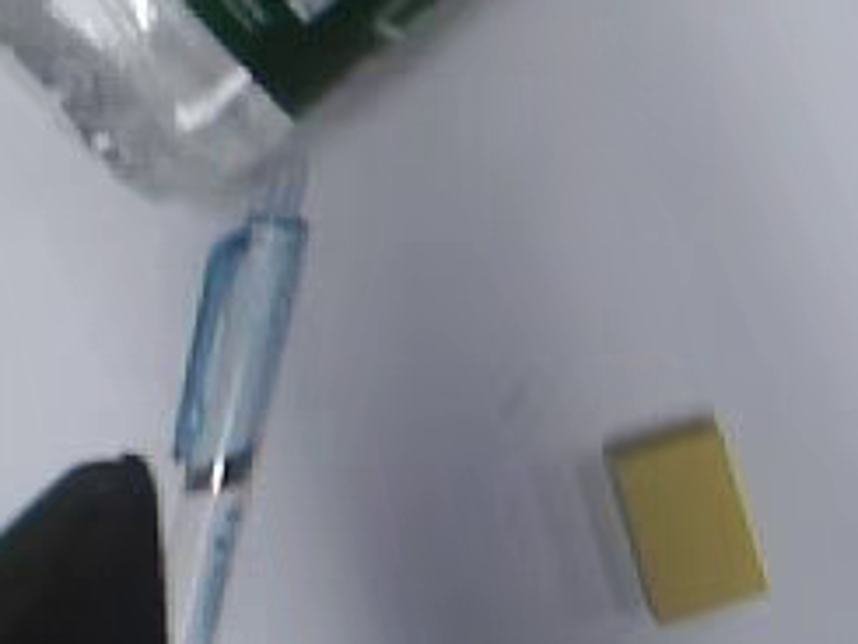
How much jaw opening does the eraser at (681, 498) require?
(A) 0.5 cm (B) 4.2 cm (C) 1.1 cm (D) 2.1 cm
D
Work out how far the eraser at (681, 498) is from the camera's viewpoint.
(A) 31.5 cm (B) 58.6 cm
A
How much does the eraser at (681, 498) measure along its longest side?
(A) 16.1 cm (B) 35.0 cm (C) 3.4 cm (D) 7.4 cm
C
Tell me the distance from the viewpoint to the blue pen.
(A) 15.3 cm (B) 7.4 cm (C) 64.3 cm (D) 31.3 cm
D
